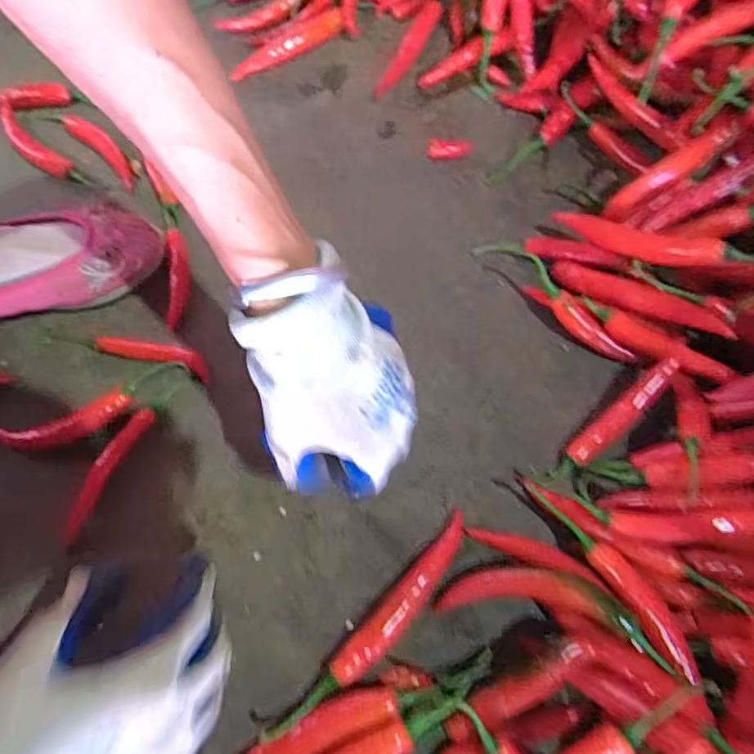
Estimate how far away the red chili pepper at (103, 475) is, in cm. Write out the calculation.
Edges: (152, 409), (64, 541)
Real span ≈ 12.1 cm
Span in the image = √((152 − 64)² + (541 − 409)²) = 159 px
Focal length ≈ 560 px
Depth = focal length × real span ÷ span in the image = 560 × 12.1 ÷ 159 = 42.6 cm
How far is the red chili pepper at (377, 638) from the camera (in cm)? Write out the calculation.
Edges: (462, 516), (274, 738)
Real span ≈ 19.5 cm
Span in the image = √((462 − 274)² + (738 − 516)²) = 291 px
Depth = focal length × real span ÷ span in the image = 560 × 19.5 ÷ 291 = 37.5 cm
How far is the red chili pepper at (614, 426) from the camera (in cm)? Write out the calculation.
Edges: (551, 478), (676, 361)
Real span ≈ 12.5 cm
Span in the image = √((676 − 551)² + (478 − 361)²) = 171 px
Depth = focal length × real span ÷ span in the image = 560 × 12.5 ÷ 171 = 40.9 cm
